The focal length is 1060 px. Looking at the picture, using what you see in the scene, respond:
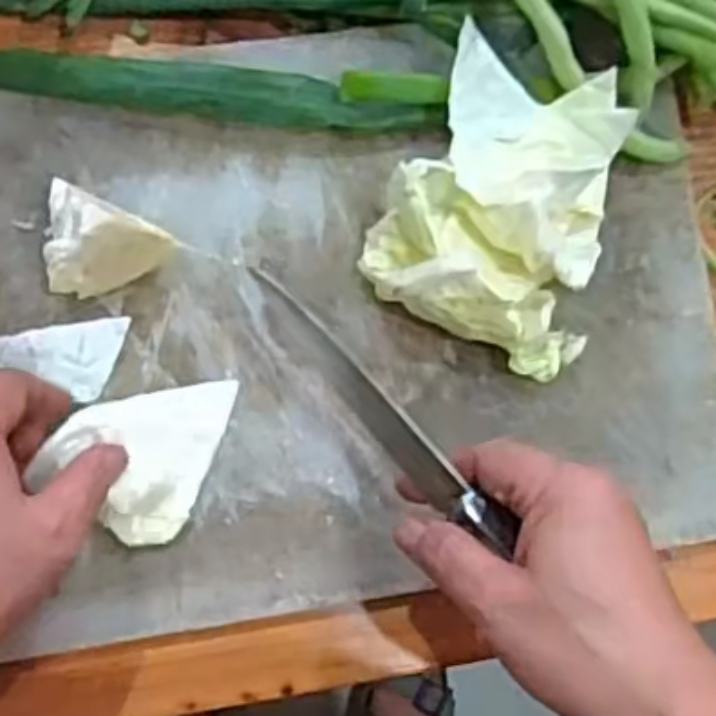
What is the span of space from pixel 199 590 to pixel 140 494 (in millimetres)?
50

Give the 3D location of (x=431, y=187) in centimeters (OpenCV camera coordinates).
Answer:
(3.1, -7.2, 47.3)

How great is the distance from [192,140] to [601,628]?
0.892 feet

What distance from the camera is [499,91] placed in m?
0.462

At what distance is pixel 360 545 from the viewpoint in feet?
1.468

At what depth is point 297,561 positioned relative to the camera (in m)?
0.444

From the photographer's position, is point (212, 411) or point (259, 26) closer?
point (212, 411)

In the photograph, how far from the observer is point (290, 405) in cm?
45.8

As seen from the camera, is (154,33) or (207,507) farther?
(154,33)

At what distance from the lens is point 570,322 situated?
18.88 inches

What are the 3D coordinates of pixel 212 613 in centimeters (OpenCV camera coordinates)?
(-6.2, 10.8, 43.7)

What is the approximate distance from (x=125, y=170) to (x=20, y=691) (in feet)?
0.741

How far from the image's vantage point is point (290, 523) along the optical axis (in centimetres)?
44.6

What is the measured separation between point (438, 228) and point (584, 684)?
0.206m

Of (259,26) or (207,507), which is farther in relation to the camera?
(259,26)

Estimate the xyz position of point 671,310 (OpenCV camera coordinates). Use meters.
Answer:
(0.140, -0.020, 0.484)

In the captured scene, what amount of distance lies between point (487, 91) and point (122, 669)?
28.6 cm

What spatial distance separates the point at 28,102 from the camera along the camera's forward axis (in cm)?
46.2

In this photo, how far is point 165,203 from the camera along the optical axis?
465mm

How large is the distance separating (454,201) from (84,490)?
200 millimetres

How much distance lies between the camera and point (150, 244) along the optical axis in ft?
1.441
